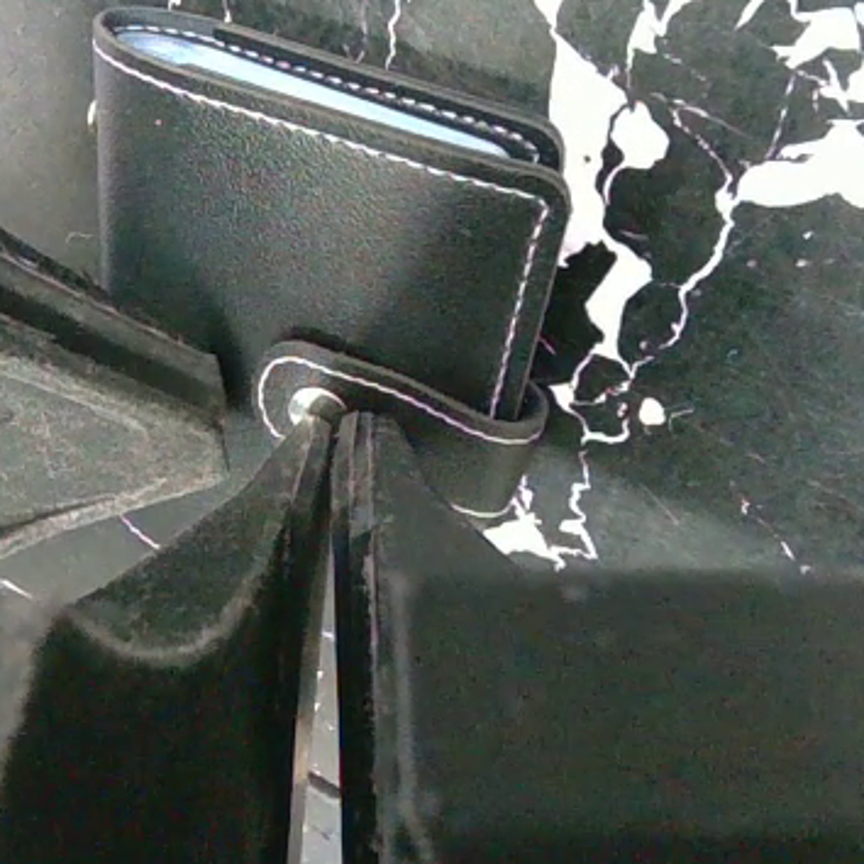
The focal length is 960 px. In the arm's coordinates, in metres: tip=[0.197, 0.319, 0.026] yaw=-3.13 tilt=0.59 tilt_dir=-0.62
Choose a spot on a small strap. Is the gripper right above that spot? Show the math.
Small strap: pixel (472, 455)
Going straight down, the gripper lands at: (337, 432)
Error right in the image ≈ 0.021 m
Error up in the image ≈ 0.001 m
Image right, in the arm's axes = (cos(yaw), sin(yaw)) = (cos(-3.13), sin(-3.13)) = (-1.000, -0.012)
Image up, in the arm's axes = (-sin(yaw), cos(yaw)) = (0.012, -1.000)
Move = error right × image right + error up × image up = 0.021 × (-1.000, -0.012) + 0.001 × (0.012, -1.000) = (-0.021, -0.001) m
New position = tip + move = (0.197, 0.319) + (-0.021, -0.001) = (0.176, 0.318) m
Length of the move = √((-0.021)² + (-0.001)²) = 0.021 m
Lined up (within 0.02 m)? 0.021 ≥ 0.02, so no
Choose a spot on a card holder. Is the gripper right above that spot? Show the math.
Card holder: pixel (298, 194)
Going straight down, the gripper lands at: (337, 432)
Error right in the image ≈ -0.008 m
Error up in the image ≈ 0.037 m
Image right, in the arm's axes = (cos(yaw), sin(yaw)) = (cos(-3.13), sin(-3.13)) = (-1.000, -0.012)
Image up, in the arm's axes = (-sin(yaw), cos(yaw)) = (0.012, -1.000)
Move = error right × image right + error up × image up = -0.008 × (-1.000, -0.012) + 0.037 × (0.012, -1.000) = (0.008, -0.037) m
New position = tip + move = (0.197, 0.319) + (0.008, -0.037) = (0.205, 0.282) m
Length of the move = √(0.008² + (-0.037)²) = 0.038 m
Lined up (within 0.02 m)? 0.038 ≥ 0.02, so no
